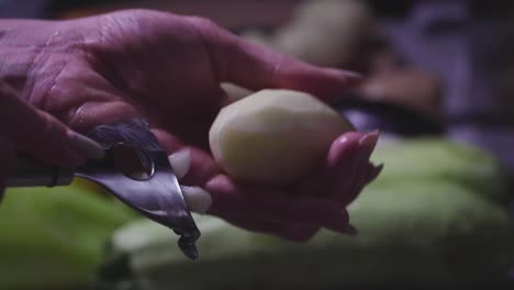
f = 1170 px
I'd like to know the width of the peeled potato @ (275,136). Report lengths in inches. About 1.7 in, judging by the image.
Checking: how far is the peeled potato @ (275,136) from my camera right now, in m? Maybe 0.530 m.
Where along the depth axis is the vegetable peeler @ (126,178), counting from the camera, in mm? Around 475 mm.
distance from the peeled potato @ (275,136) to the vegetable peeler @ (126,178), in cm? Close to 8.5 cm.
